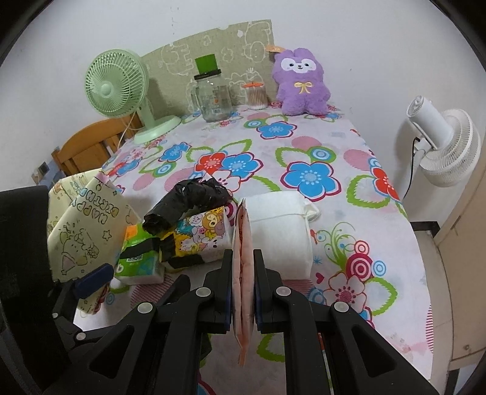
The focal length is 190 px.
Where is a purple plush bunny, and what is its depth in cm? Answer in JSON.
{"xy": [297, 73], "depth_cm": 35.6}
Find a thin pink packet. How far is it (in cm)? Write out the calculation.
Location: (243, 272)
Edges: (232, 282), (254, 282)
Size in the image = 254 - 232 = 22 px
True size ≈ 1.0 cm
Distance = focal length * true size / size in the image = 190 * 1.0 / 22 = 8.6 cm
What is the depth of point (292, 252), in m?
0.146
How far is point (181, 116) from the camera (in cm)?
60.2
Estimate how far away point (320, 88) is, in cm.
36.1
